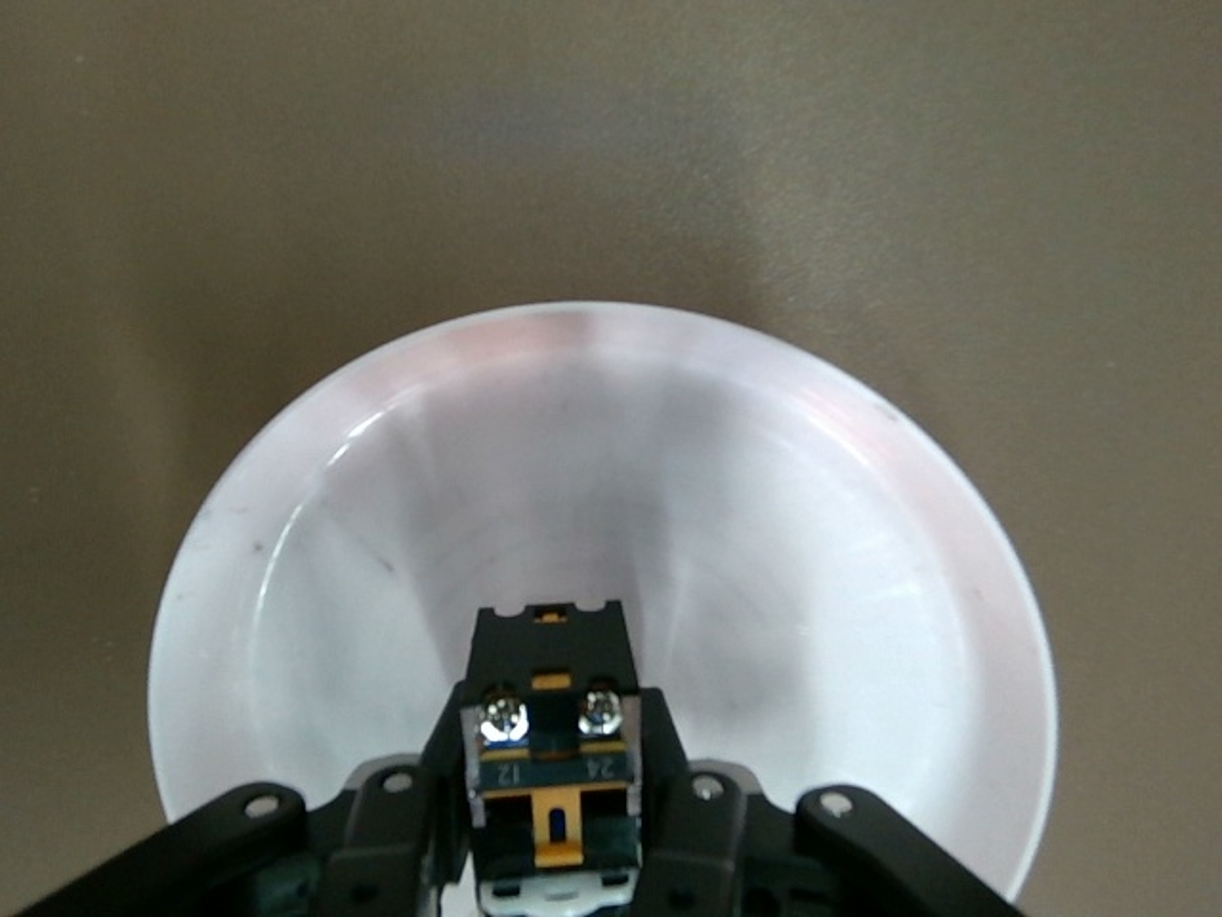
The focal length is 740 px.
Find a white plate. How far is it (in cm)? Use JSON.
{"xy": [833, 612], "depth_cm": 15.5}
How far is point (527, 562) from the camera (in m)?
0.155
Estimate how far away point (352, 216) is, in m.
0.148
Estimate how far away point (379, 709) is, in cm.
16.1
